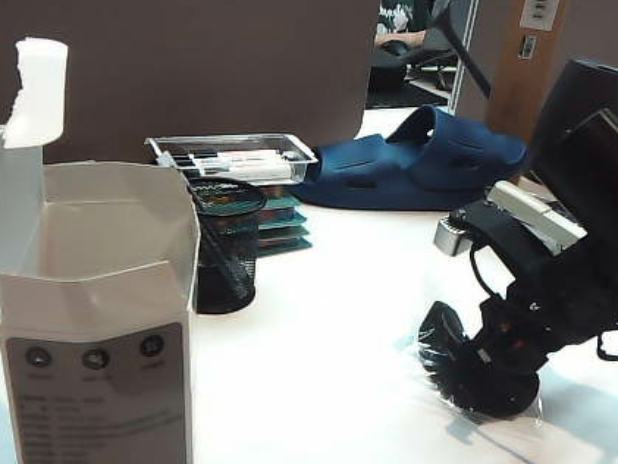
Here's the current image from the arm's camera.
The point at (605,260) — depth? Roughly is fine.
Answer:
43 cm, roughly.
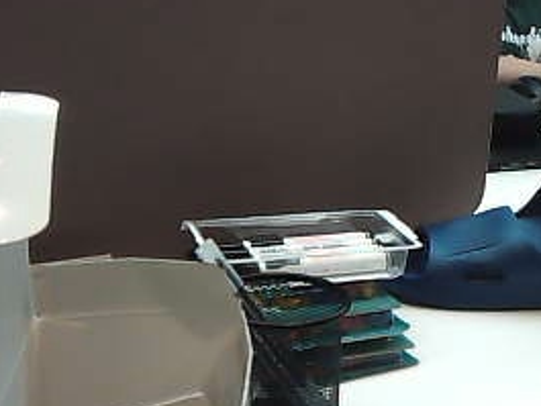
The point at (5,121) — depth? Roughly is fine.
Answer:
33 cm, roughly.
